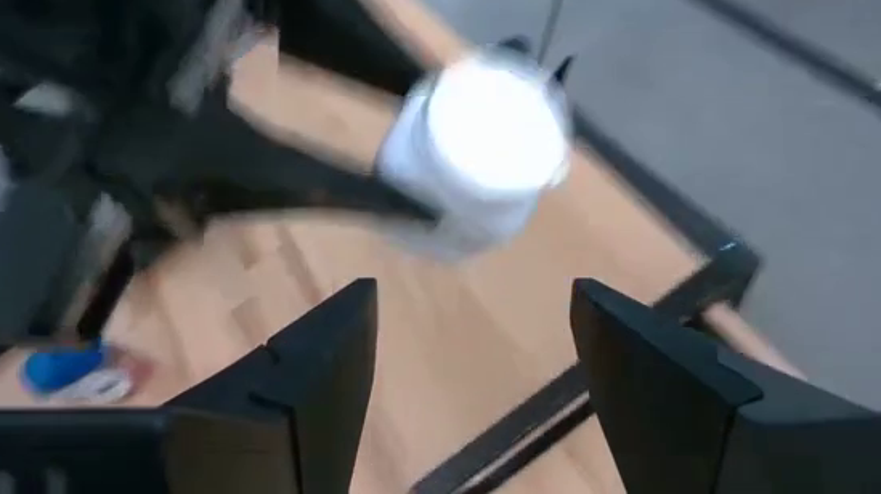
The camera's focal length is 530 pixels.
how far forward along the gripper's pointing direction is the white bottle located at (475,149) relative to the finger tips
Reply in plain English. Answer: In the gripper's forward direction, the gap from the tips to the white bottle located at (475,149) measures 0.038 m.
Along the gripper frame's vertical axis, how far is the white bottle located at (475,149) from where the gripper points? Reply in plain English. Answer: The TCP, moving up or down in gripper coordinates to center on the white bottle located at (475,149), needs to go 0.021 m up.
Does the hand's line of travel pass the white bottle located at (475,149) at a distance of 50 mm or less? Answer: yes
